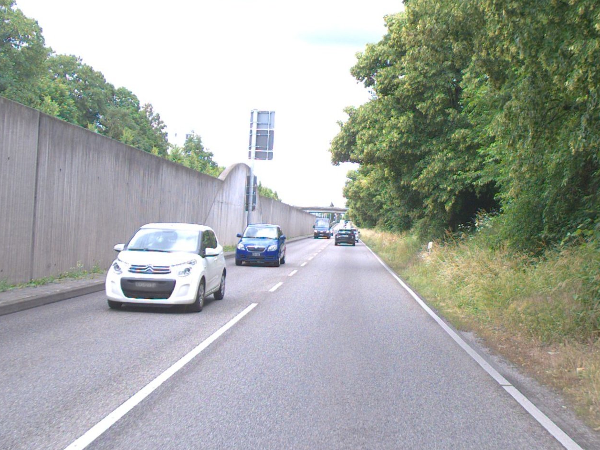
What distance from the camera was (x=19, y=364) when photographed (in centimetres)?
815

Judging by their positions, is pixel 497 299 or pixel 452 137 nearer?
pixel 497 299

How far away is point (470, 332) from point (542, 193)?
6.08 m

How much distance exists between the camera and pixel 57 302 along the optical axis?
46.8 feet

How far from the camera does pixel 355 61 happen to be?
104 feet

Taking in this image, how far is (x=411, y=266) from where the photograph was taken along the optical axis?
30.9 m

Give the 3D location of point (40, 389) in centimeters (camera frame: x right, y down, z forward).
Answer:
(-228, 138, 697)

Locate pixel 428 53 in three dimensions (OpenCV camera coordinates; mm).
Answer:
(1926, -2465, 11451)

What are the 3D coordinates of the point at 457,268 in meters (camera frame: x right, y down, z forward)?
(3.99, 1.06, 19.30)

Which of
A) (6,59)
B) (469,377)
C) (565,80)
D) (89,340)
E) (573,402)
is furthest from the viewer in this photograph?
(6,59)

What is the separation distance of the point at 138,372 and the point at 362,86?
24448mm

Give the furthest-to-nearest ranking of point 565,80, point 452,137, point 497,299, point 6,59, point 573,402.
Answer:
point 6,59
point 452,137
point 497,299
point 565,80
point 573,402

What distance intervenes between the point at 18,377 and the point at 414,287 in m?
14.8

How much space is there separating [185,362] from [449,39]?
6166mm

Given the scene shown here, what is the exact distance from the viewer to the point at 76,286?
16.5 meters

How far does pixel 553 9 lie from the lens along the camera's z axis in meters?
8.60

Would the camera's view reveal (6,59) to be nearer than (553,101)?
No

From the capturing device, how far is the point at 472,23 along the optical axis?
38.2ft

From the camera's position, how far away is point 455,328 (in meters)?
12.1

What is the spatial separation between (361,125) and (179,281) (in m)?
18.2

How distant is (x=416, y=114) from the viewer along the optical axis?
3014 centimetres

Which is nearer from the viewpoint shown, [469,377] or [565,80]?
[469,377]

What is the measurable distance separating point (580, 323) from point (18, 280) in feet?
34.1
